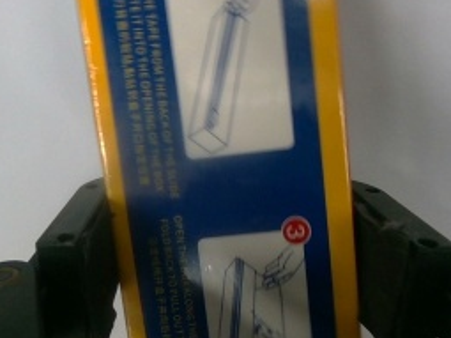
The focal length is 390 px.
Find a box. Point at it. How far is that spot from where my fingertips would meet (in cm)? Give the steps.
Where the fingertips would meet: pixel (219, 209), depth: about 11.2 cm
Box: pixel (213, 59), depth: about 7.7 cm
Ahead = object depth - fingertip depth = 7.7 - 11.2 = -3.5 cm
Right of the fingertips: about -0.4 cm
Down from the fingertips: about -3.2 cm
Straight-line distance = sqrt(ahead^2 + right^2 + down^2) = sqrt((-3.5)^2 + (-0.4)^2 + (-3.2)^2) = 4.8 cm
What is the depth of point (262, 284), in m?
0.082
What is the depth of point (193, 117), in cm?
7.8
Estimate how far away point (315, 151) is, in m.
0.078
